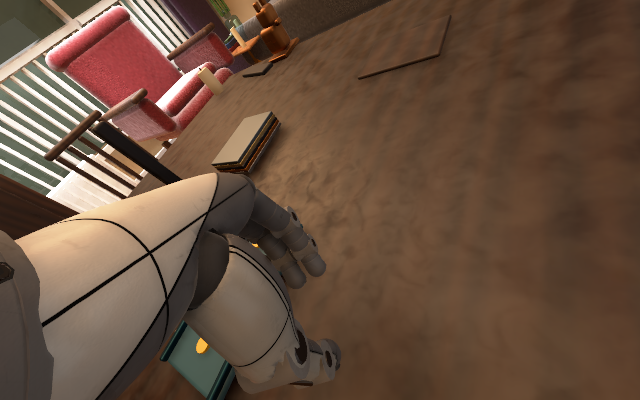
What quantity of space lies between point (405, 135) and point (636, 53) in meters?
0.238

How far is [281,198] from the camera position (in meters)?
0.442

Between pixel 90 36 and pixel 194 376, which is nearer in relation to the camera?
pixel 194 376

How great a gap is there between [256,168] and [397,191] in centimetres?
32.3

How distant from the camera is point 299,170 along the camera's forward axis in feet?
1.521

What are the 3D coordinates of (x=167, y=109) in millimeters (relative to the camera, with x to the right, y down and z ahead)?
(-1419, -842, 2461)

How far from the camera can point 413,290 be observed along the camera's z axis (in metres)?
0.248

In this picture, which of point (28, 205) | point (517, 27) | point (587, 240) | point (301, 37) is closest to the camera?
point (587, 240)

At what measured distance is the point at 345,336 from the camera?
255mm

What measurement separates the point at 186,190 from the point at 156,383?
38.7 cm

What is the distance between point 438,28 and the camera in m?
0.491

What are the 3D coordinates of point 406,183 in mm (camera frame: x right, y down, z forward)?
(107, -20, 327)

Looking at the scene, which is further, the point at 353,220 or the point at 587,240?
the point at 353,220

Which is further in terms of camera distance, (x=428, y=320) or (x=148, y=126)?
(x=148, y=126)

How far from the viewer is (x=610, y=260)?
0.627 feet

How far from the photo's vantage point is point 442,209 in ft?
0.924

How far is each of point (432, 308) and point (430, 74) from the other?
37.1cm

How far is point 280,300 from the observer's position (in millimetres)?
92

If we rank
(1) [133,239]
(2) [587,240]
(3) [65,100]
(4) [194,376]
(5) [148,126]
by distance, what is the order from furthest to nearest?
(3) [65,100]
(5) [148,126]
(4) [194,376]
(2) [587,240]
(1) [133,239]

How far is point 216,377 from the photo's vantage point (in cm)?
28.5

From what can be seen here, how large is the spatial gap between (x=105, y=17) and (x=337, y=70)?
326.7 cm

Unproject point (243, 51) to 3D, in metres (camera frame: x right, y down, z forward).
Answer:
(-0.816, -1.583, 2.819)

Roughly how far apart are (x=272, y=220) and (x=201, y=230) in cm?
8.0
